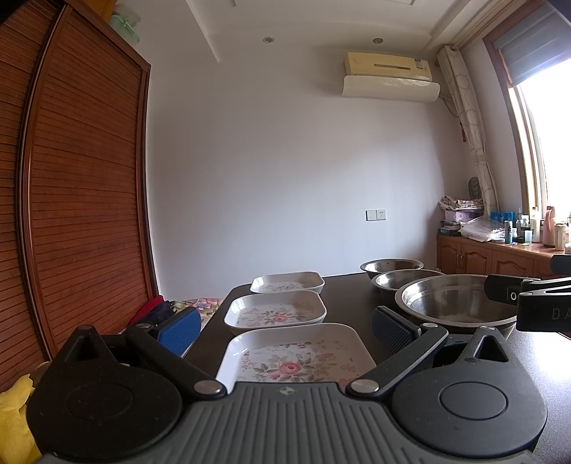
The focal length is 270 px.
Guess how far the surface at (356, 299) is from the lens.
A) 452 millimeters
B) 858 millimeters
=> A)
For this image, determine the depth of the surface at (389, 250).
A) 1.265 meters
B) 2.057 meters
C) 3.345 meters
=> B)
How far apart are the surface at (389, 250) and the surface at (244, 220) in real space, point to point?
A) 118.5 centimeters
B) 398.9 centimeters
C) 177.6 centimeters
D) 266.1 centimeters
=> A)
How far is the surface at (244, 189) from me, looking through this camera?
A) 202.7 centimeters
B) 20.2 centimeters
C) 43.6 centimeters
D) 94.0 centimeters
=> A)
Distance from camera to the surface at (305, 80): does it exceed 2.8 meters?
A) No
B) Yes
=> A)
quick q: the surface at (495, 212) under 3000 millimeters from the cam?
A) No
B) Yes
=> B)
